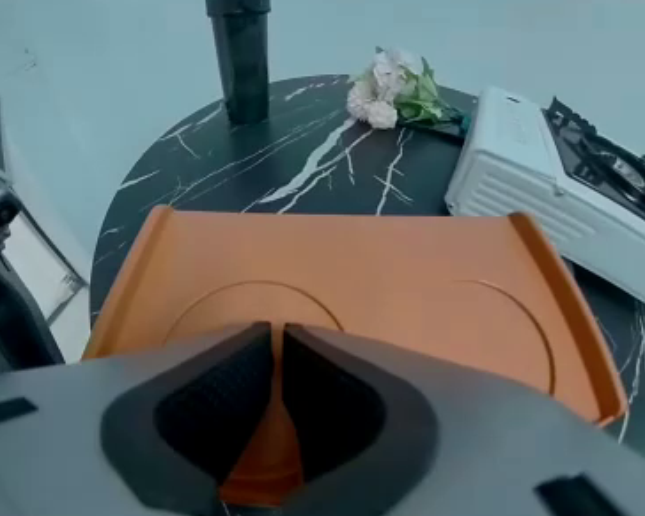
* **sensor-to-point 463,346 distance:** 12.2 cm.
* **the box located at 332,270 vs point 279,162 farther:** Point 279,162.
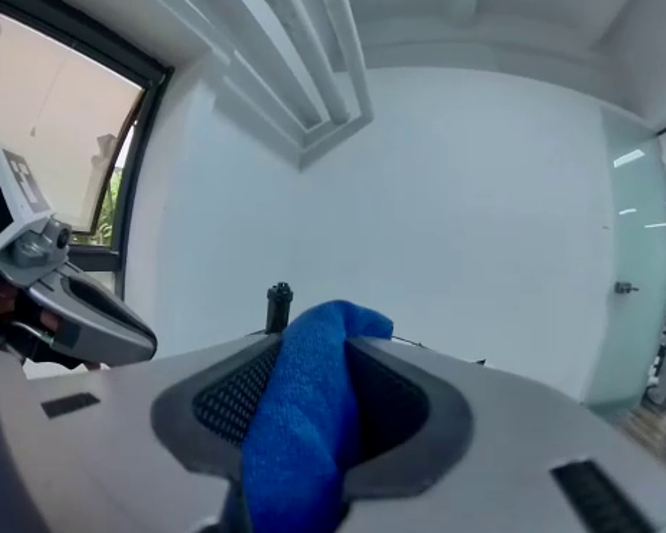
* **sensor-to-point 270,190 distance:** 123.5 cm.
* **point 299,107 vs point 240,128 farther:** Point 299,107.
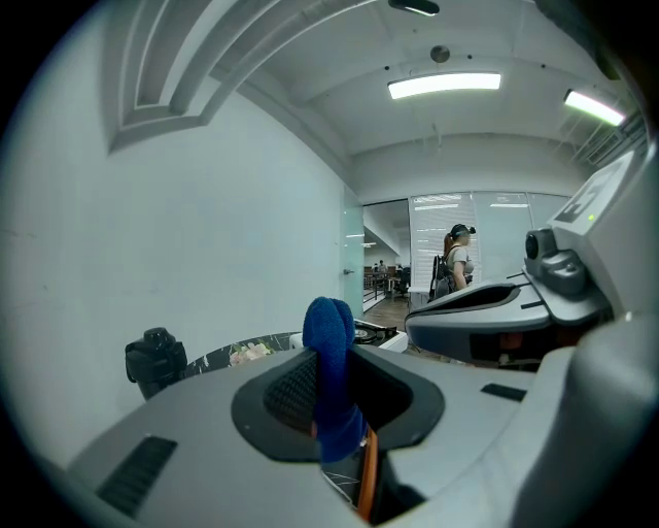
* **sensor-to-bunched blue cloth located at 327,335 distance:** 9.8 cm.
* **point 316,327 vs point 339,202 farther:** Point 339,202.
